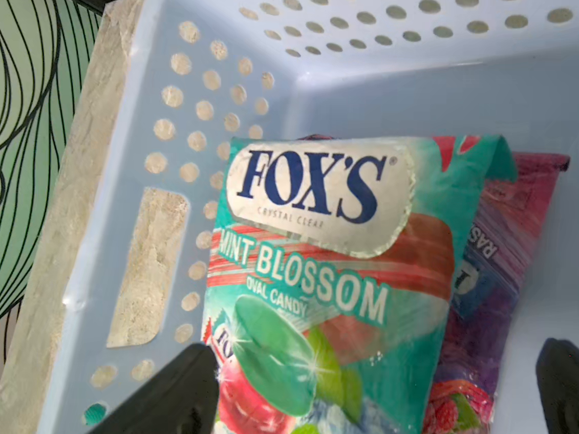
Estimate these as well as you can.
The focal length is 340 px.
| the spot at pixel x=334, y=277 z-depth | 11.5 cm |
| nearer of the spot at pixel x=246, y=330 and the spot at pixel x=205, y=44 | the spot at pixel x=246, y=330 |
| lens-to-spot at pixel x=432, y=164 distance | 9.9 cm |
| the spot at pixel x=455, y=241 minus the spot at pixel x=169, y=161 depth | -9.6 cm |
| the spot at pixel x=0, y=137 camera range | 49.8 cm |
